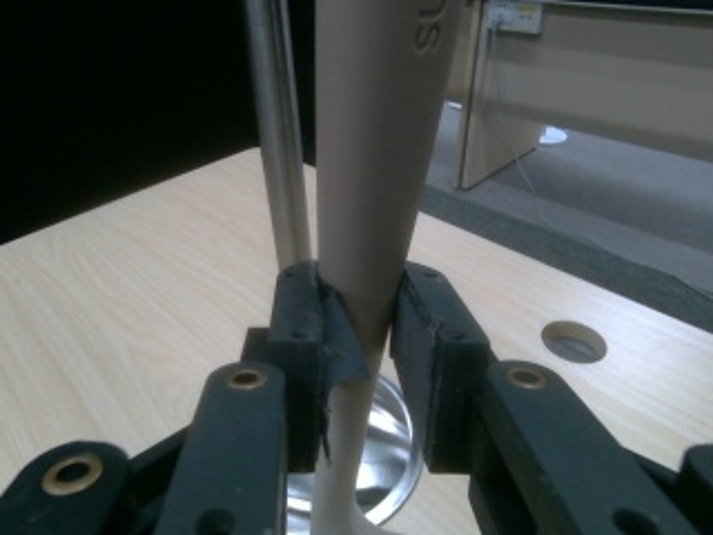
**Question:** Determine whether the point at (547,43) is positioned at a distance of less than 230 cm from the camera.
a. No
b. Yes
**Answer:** b

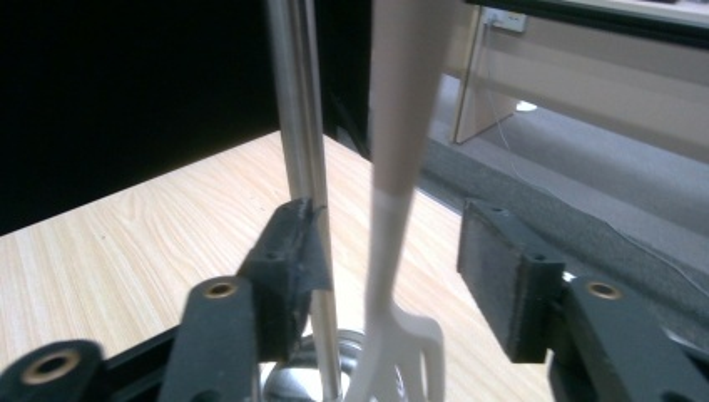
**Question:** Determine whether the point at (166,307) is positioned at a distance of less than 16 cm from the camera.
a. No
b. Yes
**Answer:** a

